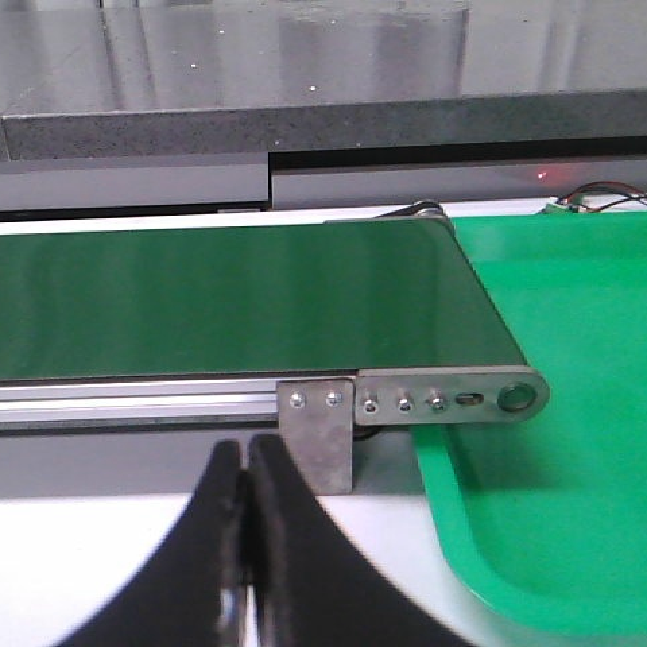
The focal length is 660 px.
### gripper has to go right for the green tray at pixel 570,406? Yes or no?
Yes.

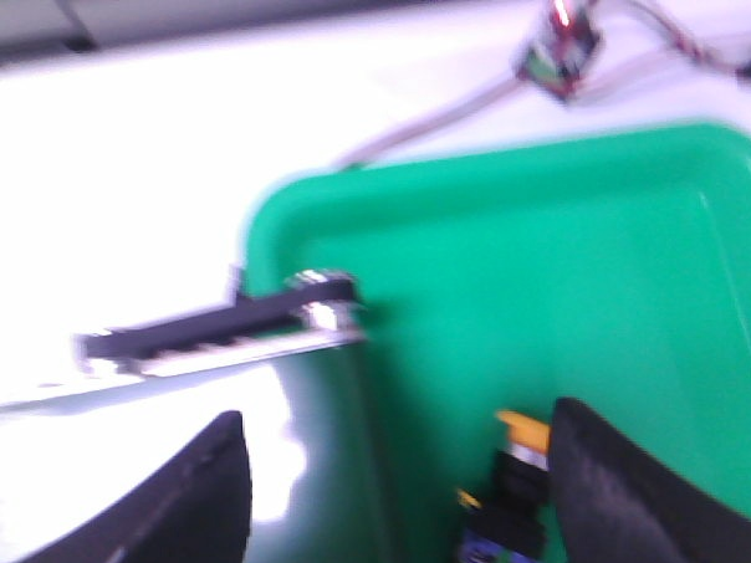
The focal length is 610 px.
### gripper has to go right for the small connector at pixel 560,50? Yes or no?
Yes.

